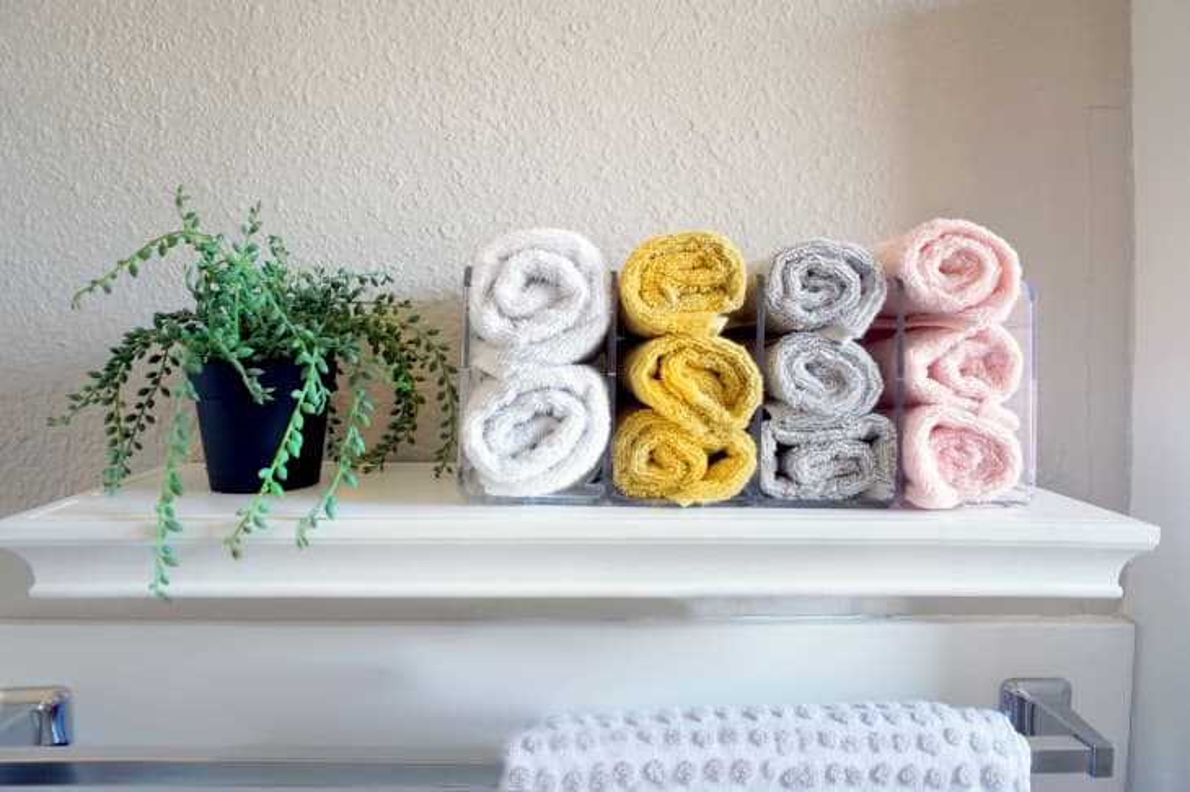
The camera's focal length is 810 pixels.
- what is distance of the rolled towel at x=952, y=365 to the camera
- Around 43.0 cm.
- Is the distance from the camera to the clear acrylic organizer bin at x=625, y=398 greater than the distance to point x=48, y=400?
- Nope
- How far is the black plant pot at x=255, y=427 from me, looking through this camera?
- Maybe 43.5 cm.
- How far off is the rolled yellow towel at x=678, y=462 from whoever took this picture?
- Its depth is about 41.5 cm.
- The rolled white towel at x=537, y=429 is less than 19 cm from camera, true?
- Nope
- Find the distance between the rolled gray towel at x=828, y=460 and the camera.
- It's roughly 42.6 cm from the lens.
